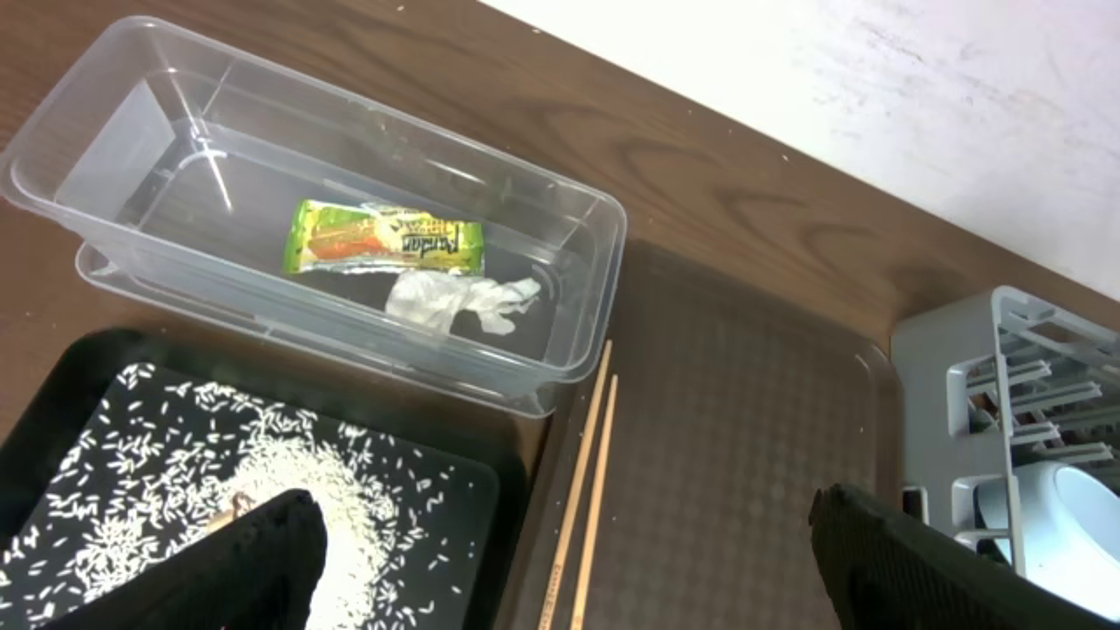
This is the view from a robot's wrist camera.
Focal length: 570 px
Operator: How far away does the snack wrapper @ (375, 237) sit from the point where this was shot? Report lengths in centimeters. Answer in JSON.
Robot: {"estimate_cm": 40.9}
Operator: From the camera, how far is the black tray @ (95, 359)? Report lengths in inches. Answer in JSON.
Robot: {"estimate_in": 13.4}
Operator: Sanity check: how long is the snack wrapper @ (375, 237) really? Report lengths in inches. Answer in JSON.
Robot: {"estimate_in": 5.2}
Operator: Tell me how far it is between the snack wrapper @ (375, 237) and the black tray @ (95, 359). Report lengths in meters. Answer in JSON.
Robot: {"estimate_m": 0.183}
